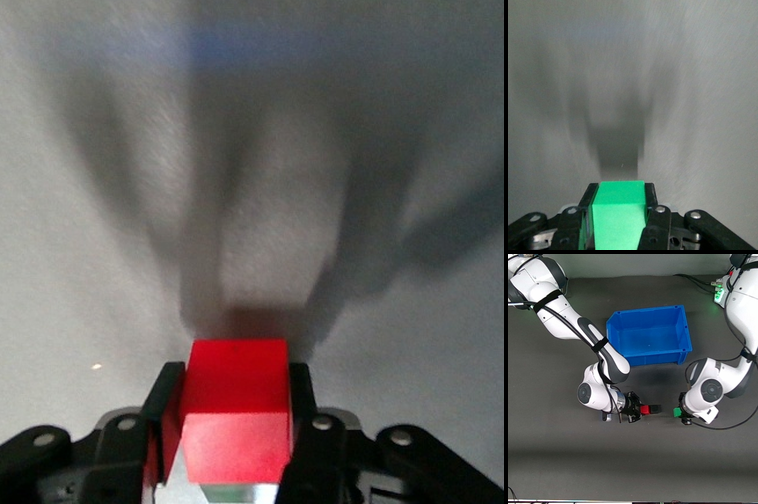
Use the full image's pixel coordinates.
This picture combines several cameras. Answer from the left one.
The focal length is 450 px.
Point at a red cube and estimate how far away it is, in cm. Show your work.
Location: (235, 405)
Edges: (236, 339), (236, 484)
Apparent size = 484 - 339 = 145 px
Actual size: about 4.7 cm
Depth = focal length * actual size / apparent size = 450 * 4.7 / 145 = 14.6 cm
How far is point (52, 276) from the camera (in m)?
0.152
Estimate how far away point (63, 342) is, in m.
0.176
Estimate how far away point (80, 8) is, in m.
0.097
